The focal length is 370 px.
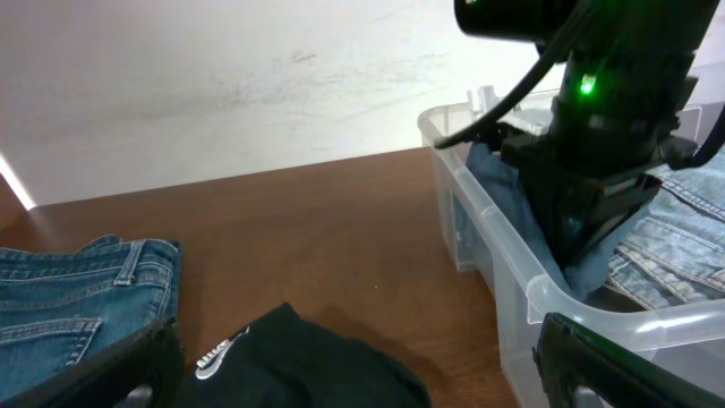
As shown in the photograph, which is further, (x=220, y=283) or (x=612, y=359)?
(x=220, y=283)

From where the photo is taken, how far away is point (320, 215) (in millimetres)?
481

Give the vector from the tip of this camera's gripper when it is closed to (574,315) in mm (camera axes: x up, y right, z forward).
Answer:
(-7, 78, 38)

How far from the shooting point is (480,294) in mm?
327

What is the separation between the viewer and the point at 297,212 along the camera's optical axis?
1.634ft

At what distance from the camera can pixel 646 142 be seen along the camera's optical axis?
0.646 feet

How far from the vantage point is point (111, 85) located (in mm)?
560

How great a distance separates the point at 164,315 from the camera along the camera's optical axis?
1.064 feet

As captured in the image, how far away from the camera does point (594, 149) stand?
8.07 inches

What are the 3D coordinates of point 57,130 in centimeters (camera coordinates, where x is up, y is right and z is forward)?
(12.0, -49.5, 58.7)

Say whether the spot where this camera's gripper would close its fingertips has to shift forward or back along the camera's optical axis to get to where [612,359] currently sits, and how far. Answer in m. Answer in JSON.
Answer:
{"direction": "back", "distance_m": 0.027}

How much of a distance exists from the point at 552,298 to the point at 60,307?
1.281ft

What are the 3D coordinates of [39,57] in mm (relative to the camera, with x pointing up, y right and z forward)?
(219, -480, 538)

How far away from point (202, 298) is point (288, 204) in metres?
0.186

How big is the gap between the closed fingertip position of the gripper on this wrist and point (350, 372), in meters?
0.156

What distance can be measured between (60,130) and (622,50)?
742mm

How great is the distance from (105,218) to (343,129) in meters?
0.398

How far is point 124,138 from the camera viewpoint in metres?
0.599

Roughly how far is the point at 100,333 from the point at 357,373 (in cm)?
21.5

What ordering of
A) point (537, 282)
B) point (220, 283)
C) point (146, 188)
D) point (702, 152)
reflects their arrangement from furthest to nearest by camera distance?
1. point (146, 188)
2. point (220, 283)
3. point (702, 152)
4. point (537, 282)

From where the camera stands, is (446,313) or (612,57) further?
(446,313)

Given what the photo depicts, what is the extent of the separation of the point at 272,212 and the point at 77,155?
1.240 ft

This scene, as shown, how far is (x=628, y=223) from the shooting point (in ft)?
0.777

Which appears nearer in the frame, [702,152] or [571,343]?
[571,343]

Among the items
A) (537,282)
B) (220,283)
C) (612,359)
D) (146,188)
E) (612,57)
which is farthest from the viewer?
(146,188)

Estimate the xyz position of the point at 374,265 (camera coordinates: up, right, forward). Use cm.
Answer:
(-6.3, 1.1, 38.2)

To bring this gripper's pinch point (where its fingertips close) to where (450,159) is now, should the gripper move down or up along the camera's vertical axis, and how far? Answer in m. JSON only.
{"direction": "up", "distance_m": 0.066}
